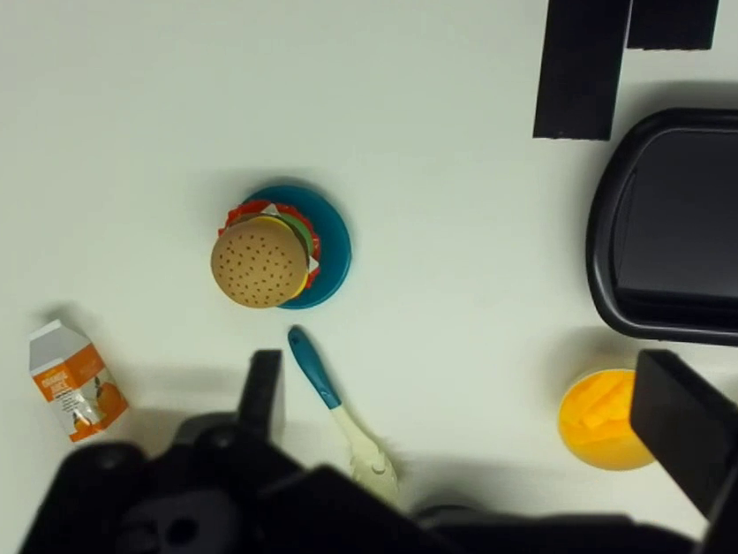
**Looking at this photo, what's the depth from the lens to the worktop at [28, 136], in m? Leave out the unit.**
0.518

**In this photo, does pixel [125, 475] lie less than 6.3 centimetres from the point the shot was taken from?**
No.

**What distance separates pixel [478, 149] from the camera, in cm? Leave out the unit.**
46.8

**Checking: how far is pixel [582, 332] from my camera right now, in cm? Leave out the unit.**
49.7

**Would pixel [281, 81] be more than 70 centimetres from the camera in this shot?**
No.

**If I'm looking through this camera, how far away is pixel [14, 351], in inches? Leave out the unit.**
23.0

